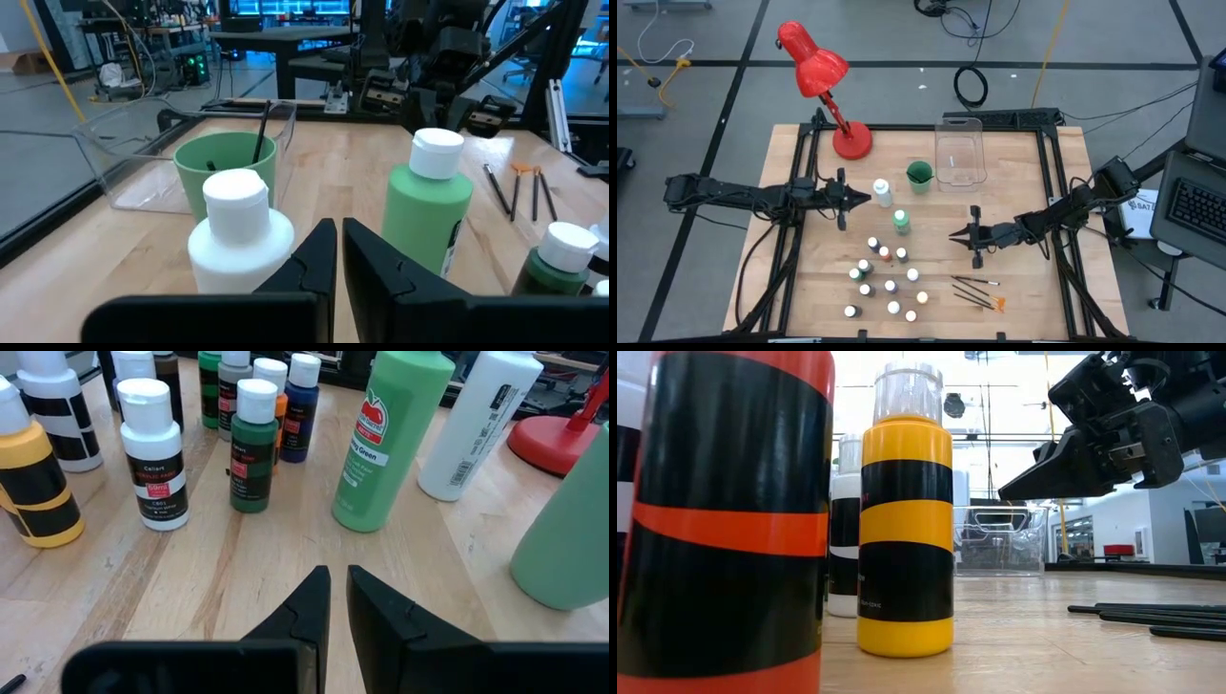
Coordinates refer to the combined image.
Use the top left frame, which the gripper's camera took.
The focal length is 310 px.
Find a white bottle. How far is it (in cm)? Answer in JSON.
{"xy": [238, 229], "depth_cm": 13.0}
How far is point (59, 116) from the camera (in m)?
3.288
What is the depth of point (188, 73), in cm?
413.3
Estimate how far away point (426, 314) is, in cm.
4.7
